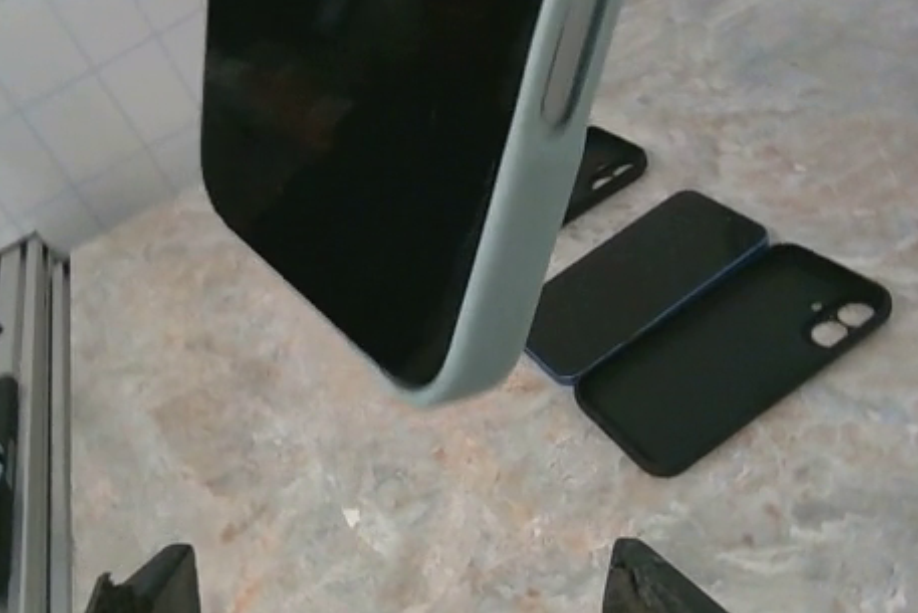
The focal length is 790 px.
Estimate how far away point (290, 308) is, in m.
0.55
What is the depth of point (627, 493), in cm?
36.3
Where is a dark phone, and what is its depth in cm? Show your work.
Pixel: (641, 280)
Edges: (527, 355), (736, 212)
Apparent size = √((736 - 527)² + (355 - 212)²) = 253 px
Physical size ≈ 14.9 cm
Distance = focal length × physical size / apparent size = 790 × 14.9 / 253 = 46.5 cm
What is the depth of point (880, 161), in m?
0.45
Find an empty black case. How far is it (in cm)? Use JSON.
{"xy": [736, 352], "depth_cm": 39.3}
